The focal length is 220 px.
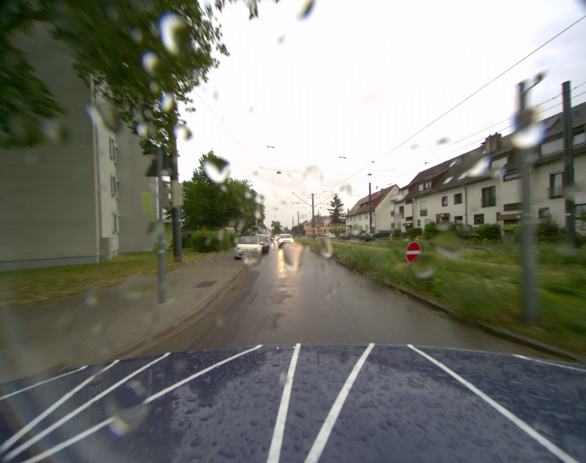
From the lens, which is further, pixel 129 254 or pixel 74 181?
pixel 129 254

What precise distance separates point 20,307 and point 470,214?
33.2 meters

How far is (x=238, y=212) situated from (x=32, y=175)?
1669cm

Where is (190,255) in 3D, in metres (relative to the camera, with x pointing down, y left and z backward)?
(1.74, 7.46, -16.07)

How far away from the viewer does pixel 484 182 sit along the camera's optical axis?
74.8ft

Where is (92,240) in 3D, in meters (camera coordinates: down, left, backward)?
(0.49, 10.46, -11.68)

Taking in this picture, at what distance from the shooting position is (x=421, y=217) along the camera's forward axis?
108ft

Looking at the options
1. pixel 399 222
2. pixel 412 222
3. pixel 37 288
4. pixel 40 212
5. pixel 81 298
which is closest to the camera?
pixel 81 298

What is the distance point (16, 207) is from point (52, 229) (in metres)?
1.52

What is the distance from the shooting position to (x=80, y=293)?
6206mm

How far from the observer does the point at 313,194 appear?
3129 cm

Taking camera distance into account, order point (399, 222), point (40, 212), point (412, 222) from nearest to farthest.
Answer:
point (40, 212), point (412, 222), point (399, 222)

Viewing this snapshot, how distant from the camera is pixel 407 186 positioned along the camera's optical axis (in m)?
38.7

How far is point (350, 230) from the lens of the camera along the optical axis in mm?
64930

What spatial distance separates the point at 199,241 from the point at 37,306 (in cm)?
1233

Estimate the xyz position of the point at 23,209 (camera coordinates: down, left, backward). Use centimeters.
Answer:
(-102, 1249, -1050)

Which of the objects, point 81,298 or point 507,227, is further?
point 507,227

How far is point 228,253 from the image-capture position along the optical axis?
18.3 meters

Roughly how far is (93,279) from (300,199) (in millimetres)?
24758

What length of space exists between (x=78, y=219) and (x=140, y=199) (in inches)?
289

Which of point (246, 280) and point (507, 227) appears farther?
point (507, 227)

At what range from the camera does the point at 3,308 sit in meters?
5.08

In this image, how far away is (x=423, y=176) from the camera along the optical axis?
124ft
